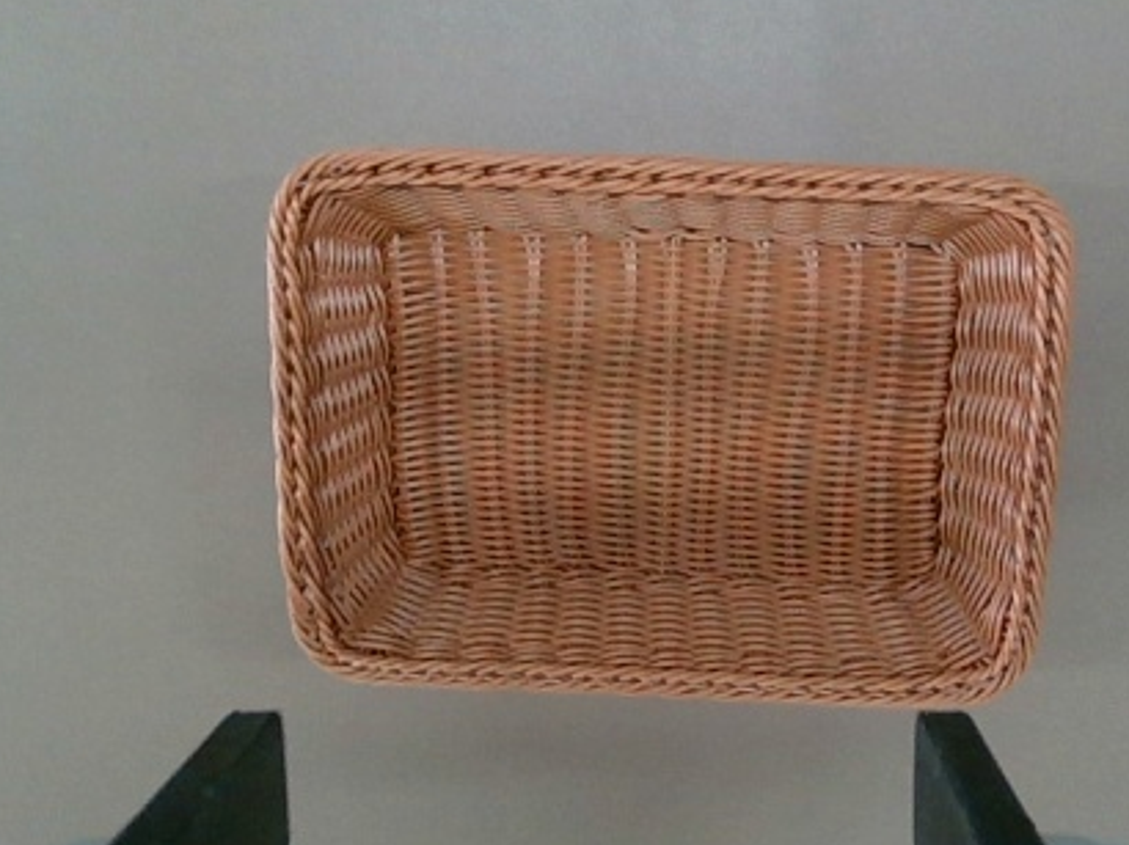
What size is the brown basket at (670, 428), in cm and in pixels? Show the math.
Real size ≈ 34.1 cm
Edge pixels: (276, 409), (1055, 444)
Apparent size = sqrt((1055 - 276)^2 + (444 - 409)^2) = 780 px
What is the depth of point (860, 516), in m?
0.534
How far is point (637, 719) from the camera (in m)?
0.563
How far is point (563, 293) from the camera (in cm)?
51.6
